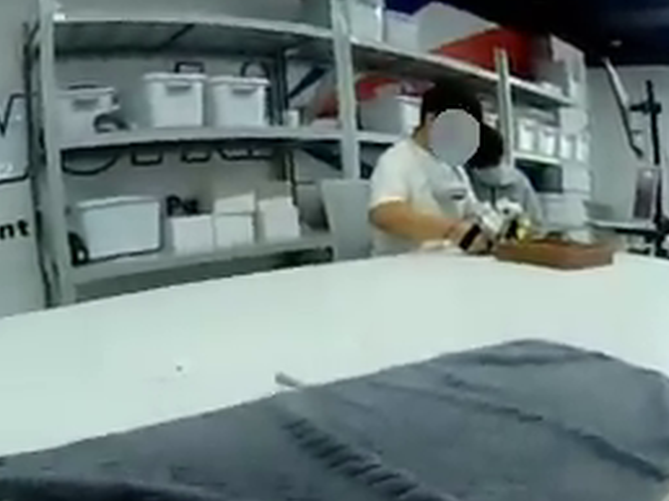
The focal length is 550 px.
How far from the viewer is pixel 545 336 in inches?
29.00

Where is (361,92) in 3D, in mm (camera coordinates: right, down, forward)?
(212, -1098, 3691)

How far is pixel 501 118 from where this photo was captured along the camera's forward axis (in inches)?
150.80

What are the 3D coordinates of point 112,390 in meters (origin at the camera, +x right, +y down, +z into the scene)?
(-0.235, 0.143, 0.534)

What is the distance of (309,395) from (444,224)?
4.275 feet

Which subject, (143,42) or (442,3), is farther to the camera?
(442,3)

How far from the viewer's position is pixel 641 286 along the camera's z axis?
121.2cm

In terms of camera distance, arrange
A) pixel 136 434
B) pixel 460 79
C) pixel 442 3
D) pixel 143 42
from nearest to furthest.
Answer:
pixel 136 434 → pixel 143 42 → pixel 460 79 → pixel 442 3

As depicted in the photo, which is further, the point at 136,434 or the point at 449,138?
the point at 449,138

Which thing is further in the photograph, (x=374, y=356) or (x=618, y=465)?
(x=374, y=356)

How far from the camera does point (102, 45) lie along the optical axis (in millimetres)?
2483

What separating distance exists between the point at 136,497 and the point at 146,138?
2.089 m

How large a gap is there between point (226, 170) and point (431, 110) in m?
1.610

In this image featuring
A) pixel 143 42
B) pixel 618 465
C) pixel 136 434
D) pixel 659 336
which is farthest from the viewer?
pixel 143 42

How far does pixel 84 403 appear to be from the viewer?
1.641 feet

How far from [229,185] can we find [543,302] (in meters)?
2.478

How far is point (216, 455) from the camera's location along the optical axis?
1.225 ft

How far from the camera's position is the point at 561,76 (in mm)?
4678

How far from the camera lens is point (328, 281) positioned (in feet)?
3.937

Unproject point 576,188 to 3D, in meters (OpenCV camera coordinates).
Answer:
(2.209, -0.671, 4.677)

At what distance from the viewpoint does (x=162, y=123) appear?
2.237 metres

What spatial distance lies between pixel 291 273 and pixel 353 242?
0.804m

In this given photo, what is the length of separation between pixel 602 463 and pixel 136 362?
1.761 ft
